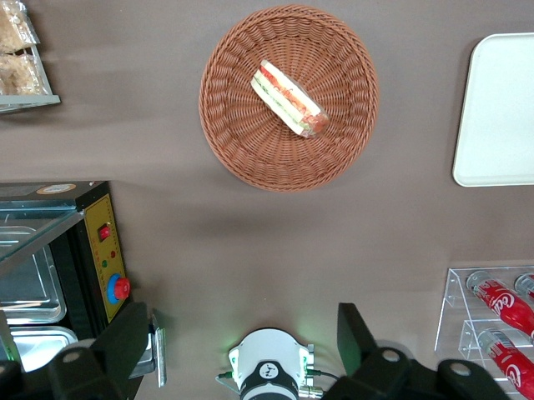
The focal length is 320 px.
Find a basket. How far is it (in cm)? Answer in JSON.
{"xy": [304, 41], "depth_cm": 53.3}
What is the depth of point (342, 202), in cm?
64.6
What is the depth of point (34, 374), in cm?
10.3
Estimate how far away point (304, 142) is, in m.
0.59
